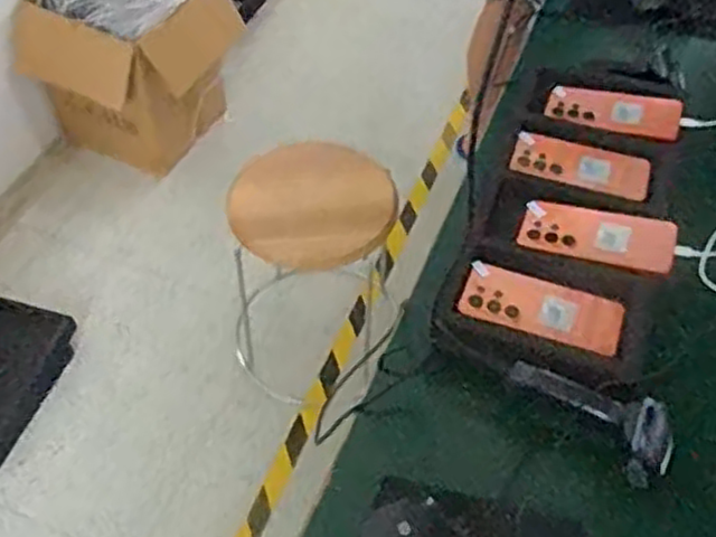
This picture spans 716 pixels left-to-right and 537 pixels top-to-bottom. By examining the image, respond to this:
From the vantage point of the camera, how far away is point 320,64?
2.081m

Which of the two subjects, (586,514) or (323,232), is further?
(323,232)

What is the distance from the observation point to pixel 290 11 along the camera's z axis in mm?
2218

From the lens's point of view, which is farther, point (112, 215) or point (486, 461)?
point (112, 215)

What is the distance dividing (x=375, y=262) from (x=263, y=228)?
1.554ft

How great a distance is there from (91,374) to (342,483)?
100.4cm

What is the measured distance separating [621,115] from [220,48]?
3.560 feet

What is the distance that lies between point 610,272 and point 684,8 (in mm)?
625

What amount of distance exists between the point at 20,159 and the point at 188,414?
74.4cm

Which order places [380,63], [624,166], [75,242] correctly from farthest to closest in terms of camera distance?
[380,63] → [75,242] → [624,166]

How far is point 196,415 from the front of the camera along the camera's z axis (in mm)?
1549

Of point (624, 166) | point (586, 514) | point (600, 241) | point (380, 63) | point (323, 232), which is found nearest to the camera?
point (586, 514)

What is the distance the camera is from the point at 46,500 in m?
1.436

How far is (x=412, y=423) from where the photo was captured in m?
0.770

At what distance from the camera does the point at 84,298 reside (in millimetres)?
1777

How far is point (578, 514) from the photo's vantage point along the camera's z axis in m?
0.714

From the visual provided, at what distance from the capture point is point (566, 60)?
49.55 inches

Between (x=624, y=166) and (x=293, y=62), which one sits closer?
(x=624, y=166)

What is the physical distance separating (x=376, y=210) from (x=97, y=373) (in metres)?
0.704

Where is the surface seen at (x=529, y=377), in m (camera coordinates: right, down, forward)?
(0.169, 0.107, 0.770)

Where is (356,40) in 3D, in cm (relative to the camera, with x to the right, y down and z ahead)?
(-0.4, -60.3, 208.7)

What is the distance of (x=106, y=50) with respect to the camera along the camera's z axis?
1.665 metres

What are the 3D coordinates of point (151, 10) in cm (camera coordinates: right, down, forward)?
(-42.5, -53.2, 163.9)
